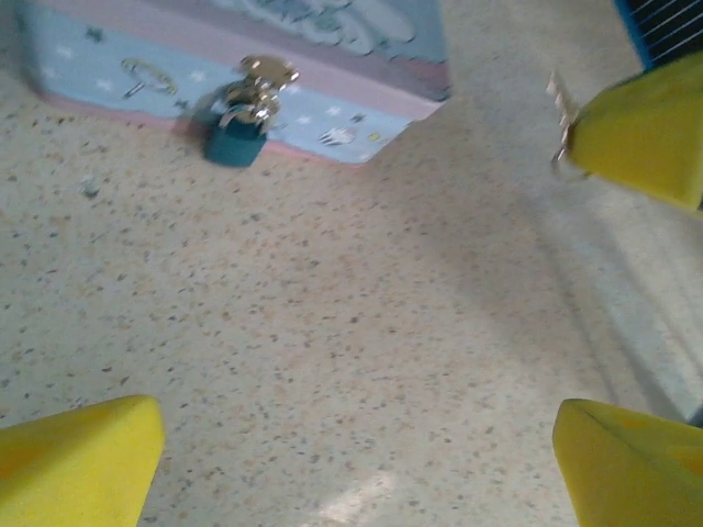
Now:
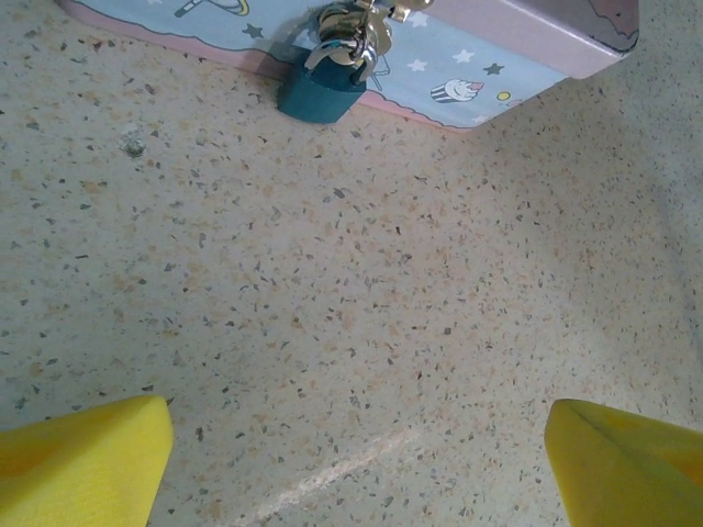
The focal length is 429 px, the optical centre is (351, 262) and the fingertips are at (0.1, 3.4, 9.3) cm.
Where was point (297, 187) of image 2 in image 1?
[220, 214]
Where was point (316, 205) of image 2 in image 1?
[237, 227]
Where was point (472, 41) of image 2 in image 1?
[334, 101]
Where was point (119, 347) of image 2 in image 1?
[83, 338]
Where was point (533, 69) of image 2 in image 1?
[385, 117]
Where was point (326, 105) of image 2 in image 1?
[240, 153]
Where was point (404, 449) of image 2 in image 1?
[325, 415]
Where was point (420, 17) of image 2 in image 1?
[294, 87]
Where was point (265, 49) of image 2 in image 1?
[190, 116]
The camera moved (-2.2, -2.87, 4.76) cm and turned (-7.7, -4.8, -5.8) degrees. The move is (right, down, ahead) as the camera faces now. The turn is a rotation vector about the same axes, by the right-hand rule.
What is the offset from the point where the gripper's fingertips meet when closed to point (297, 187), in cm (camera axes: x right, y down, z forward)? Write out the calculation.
Same point in image 1: (220, 214)
Lens distortion: small
Without the rotation = (220, 214) rotated by (7.7, 4.8, 5.8) degrees = (264, 145)
Disparity in y = 145 − 187 = -42 px
Pixels from centre = 145 − 262 = -117 px
Depth = (focal length × move down − pixels from centre × move ahead) ÷ disparity = (429 × (-2.87) − (-117) × 4.76) ÷ (-42) = (-1231.23 − (-556.92)) ÷ (-42) = -674.31 ÷ (-42) = 16.1 cm
Right of the camera = (x − centre x) × depth ÷ focal length = (297 − 351) × 16.1 ÷ 429 = -2.0 cm
Down from the camera = (y − centre y) × depth ÷ focal length = (187 − 262) × 16.1 ÷ 429 = -2.8 cm
Offset = (right, down, depth) − fingertips = (-2.0, -2.8, 16.1) − (0.1, 3.4, 9.3) = (-2.1, -6.2, 6.8) cm
Between the fingers? no
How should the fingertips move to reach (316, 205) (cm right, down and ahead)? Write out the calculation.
Same point in image 1: (237, 227)
Lens distortion: small
Without the rotation = (237, 227) rotated by (7.7, 4.8, 5.8) degrees = (280, 160)
Disparity in y = 160 − 205 = -45 px
Pixels from centre = 160 − 262 = -102 px
Depth = (focal length × move down − pixels from centre × move ahead) ÷ disparity = (429 × (-2.87) − (-102) × 4.76) ÷ (-45) = (-1231.23 − (-485.52)) ÷ (-45) = -745.71 ÷ (-45) = 16.6 cm
Right of the camera = (x − centre x) × depth ÷ focal length = (316 − 351) × 16.6 ÷ 429 = -1.4 cm
Down from the camera = (y − centre y) × depth ÷ focal length = (205 − 262) × 16.6 ÷ 429 = -2.2 cm
Offset = (right, down, depth) − fingertips = (-1.4, -2.2, 16.6) − (0.1, 3.4, 9.3) = (-1.5, -5.6, 7.3) cm
Between the fingers? no
